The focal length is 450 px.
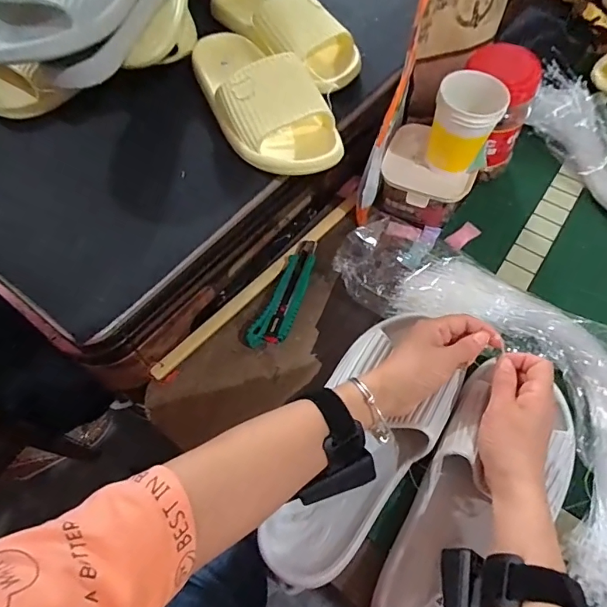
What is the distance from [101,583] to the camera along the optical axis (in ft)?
0.710

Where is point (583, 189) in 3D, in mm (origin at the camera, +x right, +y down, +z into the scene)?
(379, -153, 607)

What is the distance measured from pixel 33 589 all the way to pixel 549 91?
2.602ft

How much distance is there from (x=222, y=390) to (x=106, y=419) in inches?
29.58

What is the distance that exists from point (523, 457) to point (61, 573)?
0.316m

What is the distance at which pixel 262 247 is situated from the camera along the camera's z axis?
53.3 cm

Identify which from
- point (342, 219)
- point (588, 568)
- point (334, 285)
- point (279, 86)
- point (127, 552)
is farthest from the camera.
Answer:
point (342, 219)

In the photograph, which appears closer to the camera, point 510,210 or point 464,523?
point 464,523

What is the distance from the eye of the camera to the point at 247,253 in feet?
1.681

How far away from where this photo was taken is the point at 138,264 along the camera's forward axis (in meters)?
0.412

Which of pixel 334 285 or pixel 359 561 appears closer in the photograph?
pixel 359 561

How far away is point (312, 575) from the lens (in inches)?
14.07

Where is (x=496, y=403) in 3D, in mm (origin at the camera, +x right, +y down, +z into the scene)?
(164, 86, 378)

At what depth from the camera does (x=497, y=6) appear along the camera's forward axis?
1.823 feet

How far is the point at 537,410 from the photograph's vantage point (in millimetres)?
358

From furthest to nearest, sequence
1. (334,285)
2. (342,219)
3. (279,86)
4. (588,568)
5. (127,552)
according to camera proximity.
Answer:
(342,219) > (334,285) > (279,86) > (588,568) > (127,552)

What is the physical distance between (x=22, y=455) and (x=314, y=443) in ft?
2.939

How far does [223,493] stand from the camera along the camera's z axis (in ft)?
0.911

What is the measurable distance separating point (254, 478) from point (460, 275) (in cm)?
31.5

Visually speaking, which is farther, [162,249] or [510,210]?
[510,210]

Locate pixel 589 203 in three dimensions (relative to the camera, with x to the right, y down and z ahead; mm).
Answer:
(380, -131, 595)

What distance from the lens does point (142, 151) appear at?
0.512m

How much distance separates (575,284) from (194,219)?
44.1 cm
